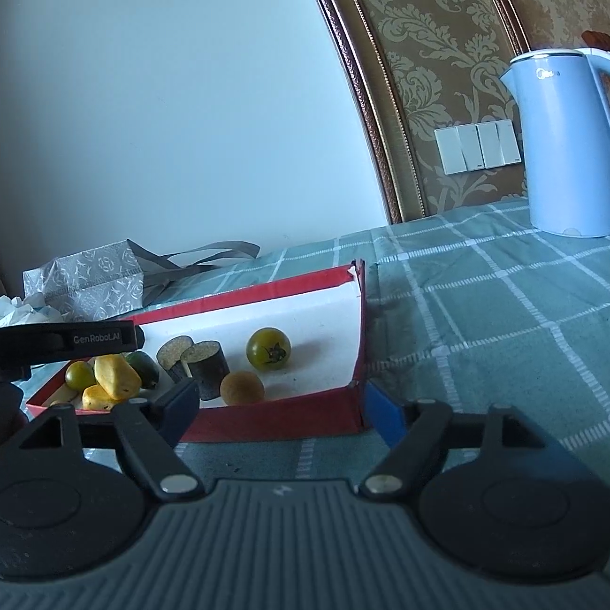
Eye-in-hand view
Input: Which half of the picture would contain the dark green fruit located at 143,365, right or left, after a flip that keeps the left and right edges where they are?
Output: left
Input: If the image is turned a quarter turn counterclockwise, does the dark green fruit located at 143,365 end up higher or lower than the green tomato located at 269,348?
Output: lower
